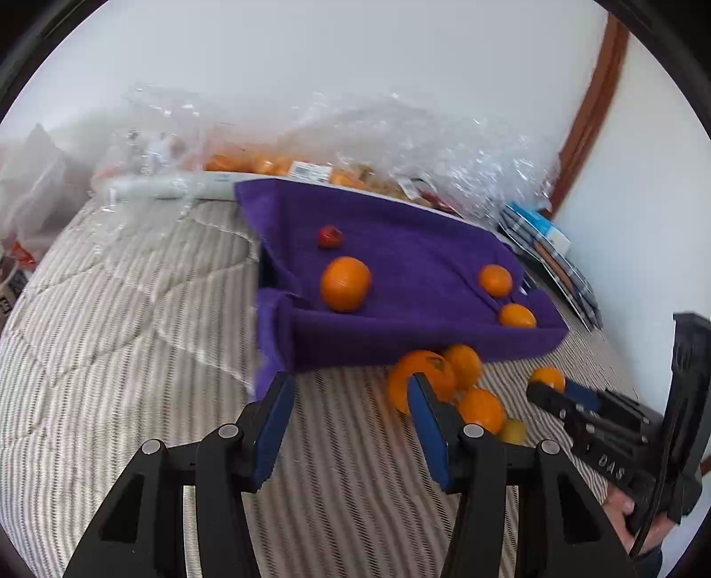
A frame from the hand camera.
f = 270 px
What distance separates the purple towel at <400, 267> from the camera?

27.2 cm

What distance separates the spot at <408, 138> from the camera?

38.2 cm

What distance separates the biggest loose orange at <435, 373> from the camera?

14.8 cm

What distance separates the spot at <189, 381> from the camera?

13.5 cm

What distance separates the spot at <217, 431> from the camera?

7.2 cm

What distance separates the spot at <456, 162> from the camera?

39.2 cm

